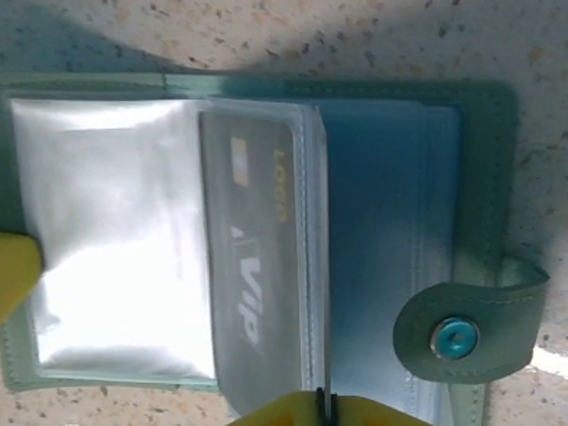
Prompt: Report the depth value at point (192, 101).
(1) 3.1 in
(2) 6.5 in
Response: (2) 6.5 in

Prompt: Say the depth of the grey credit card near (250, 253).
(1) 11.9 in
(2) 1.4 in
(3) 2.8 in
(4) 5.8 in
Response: (4) 5.8 in

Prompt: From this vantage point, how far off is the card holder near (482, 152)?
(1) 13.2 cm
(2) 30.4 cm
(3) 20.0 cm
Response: (1) 13.2 cm

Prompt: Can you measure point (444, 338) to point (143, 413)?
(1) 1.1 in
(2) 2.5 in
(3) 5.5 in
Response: (3) 5.5 in

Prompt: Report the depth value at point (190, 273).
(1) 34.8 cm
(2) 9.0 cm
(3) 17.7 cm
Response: (3) 17.7 cm

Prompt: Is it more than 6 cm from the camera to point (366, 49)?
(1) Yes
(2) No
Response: (1) Yes

